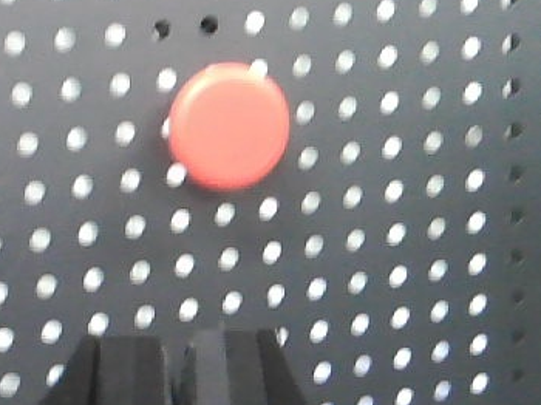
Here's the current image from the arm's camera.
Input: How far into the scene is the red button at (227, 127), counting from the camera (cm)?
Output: 24.4 cm
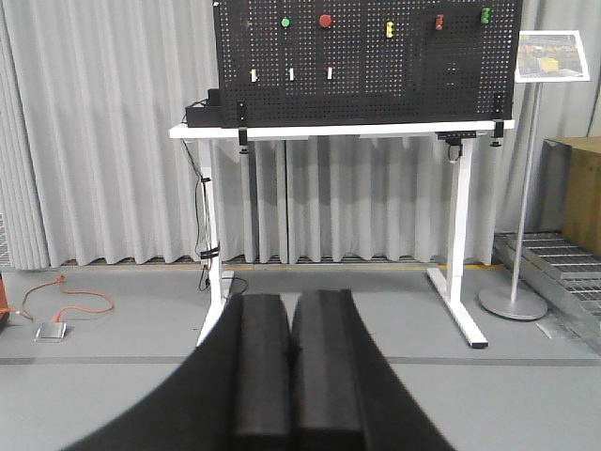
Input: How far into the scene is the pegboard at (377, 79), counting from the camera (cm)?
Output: 154.5 cm
